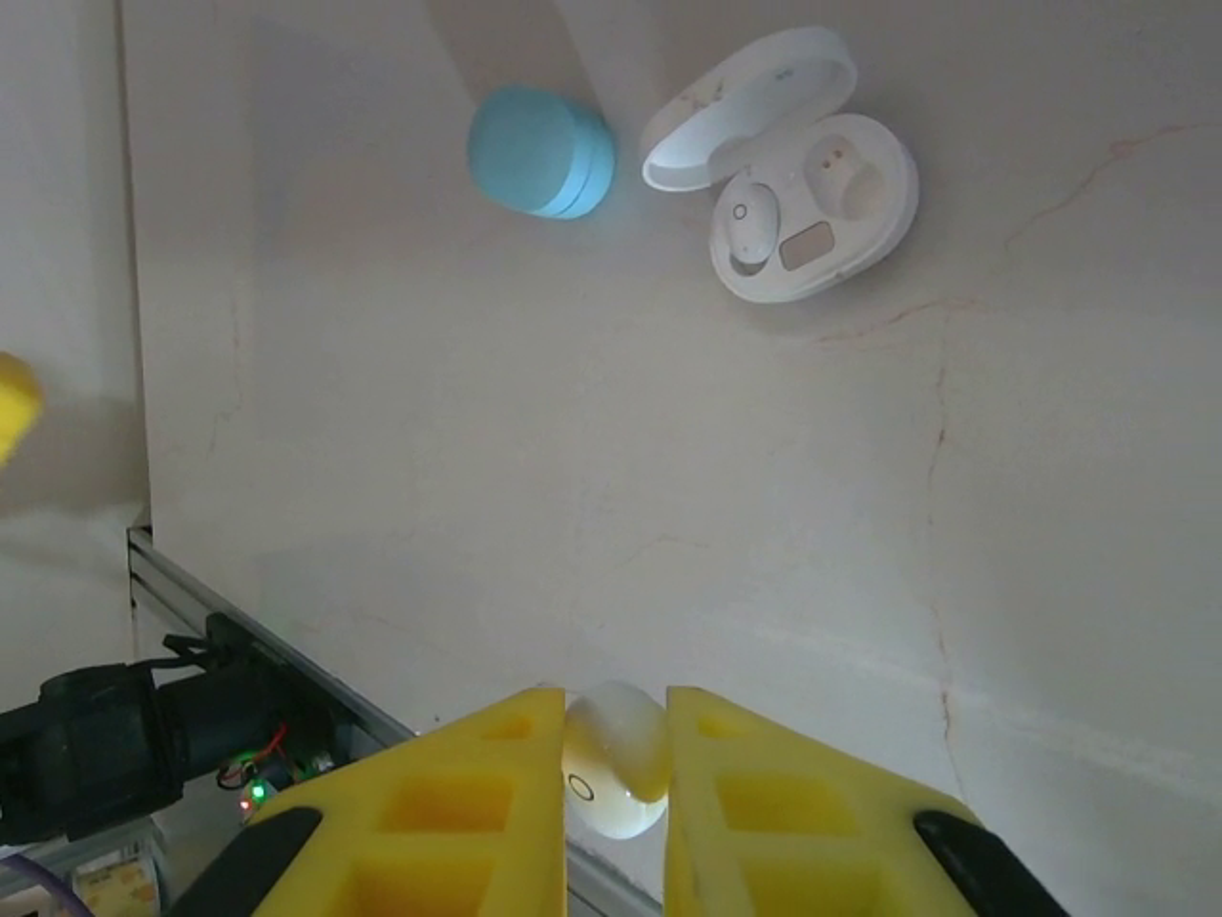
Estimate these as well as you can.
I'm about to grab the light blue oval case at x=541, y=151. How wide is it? 0.039 m
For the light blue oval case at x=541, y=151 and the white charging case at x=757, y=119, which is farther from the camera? the light blue oval case
